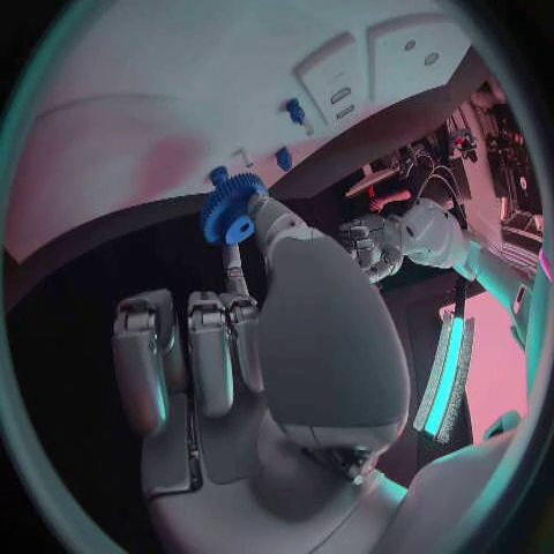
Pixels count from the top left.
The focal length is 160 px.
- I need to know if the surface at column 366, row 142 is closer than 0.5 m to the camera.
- yes
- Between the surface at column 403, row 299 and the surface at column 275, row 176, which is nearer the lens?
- the surface at column 275, row 176
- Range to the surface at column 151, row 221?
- about 0.18 m
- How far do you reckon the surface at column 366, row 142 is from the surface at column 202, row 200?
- about 0.36 m
